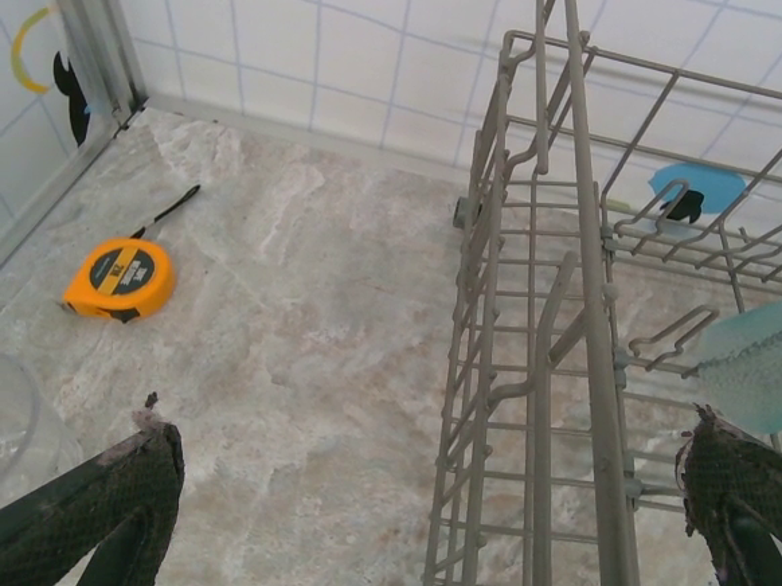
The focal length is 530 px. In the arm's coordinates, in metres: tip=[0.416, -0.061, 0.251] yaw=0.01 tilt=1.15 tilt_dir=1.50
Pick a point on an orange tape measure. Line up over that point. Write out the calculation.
Orange tape measure: pixel (118, 278)
Going straight down, the gripper lands: below the image
Offset right in the image ≈ -0.178 m
Offset up in the image ≈ 0.181 m
Image right, in the arm's axes = (cos(yaw), sin(yaw)) = (cos(0.01), sin(0.01)) = (1.000, 0.010)
Image up, in the arm's axes = (-sin(yaw), cos(yaw)) = (-0.010, 1.000)
Move = offset right × image right + offset up × image up = -0.178 × (1.000, 0.010) + 0.181 × (-0.010, 1.000) = (-0.180, 0.179) m
Goal = tip + move = (0.416, -0.061) + (-0.180, 0.179) = (0.236, 0.118) m
Length of the move = √((-0.180)² + 0.179²) = 0.254 m
Already lined up (within 0.02 m)? 0.254 ≥ 0.02, so no
